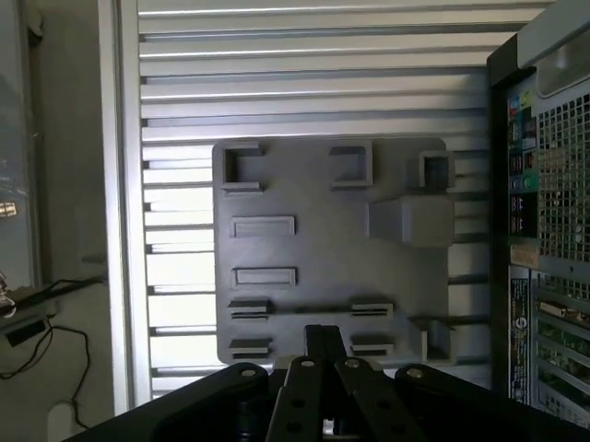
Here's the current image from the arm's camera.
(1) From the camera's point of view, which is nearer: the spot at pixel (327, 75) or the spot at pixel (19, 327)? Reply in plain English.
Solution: In this photo, of the spot at pixel (327, 75) and the spot at pixel (19, 327), the one closer to the camera is the spot at pixel (327, 75).
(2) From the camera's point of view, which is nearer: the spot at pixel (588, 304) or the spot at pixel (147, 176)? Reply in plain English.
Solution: In this photo, of the spot at pixel (588, 304) and the spot at pixel (147, 176), the one closer to the camera is the spot at pixel (588, 304).
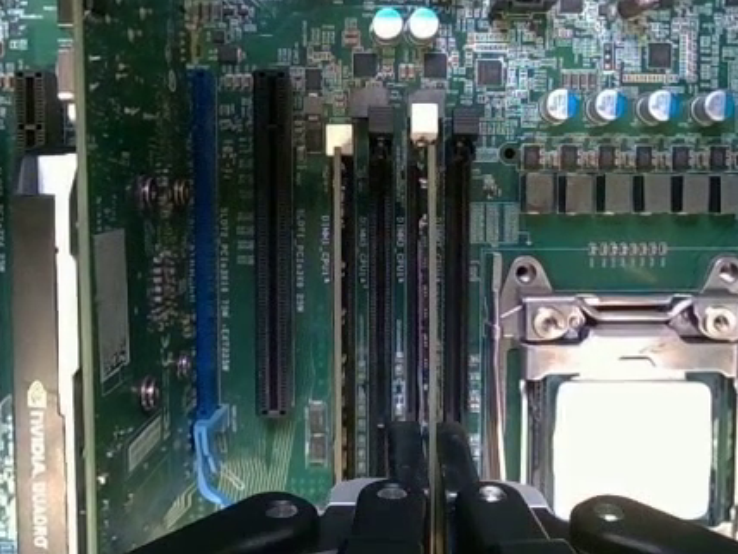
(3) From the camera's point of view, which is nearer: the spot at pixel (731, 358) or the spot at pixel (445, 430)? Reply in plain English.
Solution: In this photo, of the spot at pixel (731, 358) and the spot at pixel (445, 430), the one closer to the camera is the spot at pixel (445, 430).
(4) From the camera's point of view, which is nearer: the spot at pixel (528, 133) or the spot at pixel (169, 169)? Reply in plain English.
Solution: In this photo, of the spot at pixel (528, 133) and the spot at pixel (169, 169), the one closer to the camera is the spot at pixel (169, 169).
